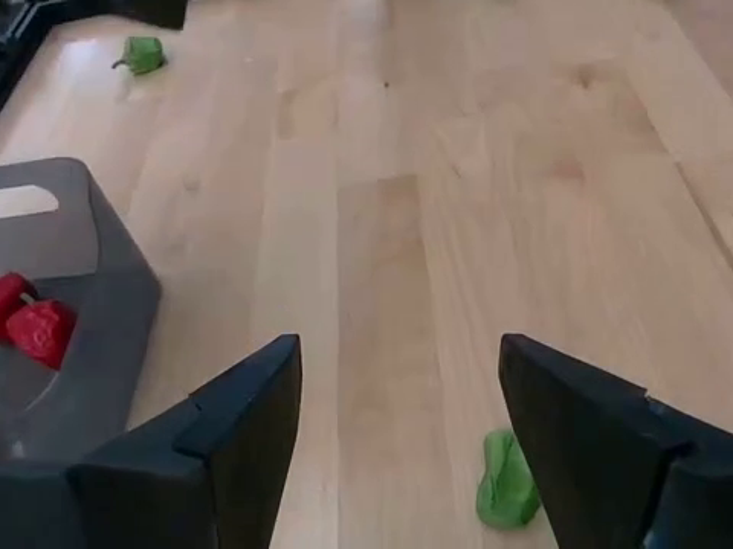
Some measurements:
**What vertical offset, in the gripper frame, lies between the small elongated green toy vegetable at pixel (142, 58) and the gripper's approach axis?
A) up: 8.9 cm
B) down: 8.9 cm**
A

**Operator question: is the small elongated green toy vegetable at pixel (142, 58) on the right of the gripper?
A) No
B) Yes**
A

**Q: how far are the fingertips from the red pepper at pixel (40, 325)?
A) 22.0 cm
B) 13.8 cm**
A

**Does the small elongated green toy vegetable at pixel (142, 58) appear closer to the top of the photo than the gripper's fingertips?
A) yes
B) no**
A

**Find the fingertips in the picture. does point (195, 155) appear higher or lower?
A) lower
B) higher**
B

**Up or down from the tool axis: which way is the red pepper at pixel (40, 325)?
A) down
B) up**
A

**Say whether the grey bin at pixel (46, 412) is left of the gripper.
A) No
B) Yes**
B

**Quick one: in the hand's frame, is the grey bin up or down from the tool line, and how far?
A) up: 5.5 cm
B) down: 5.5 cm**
B

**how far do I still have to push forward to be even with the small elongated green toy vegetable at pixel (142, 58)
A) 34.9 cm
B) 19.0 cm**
A

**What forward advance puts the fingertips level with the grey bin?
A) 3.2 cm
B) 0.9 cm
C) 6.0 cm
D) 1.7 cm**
C

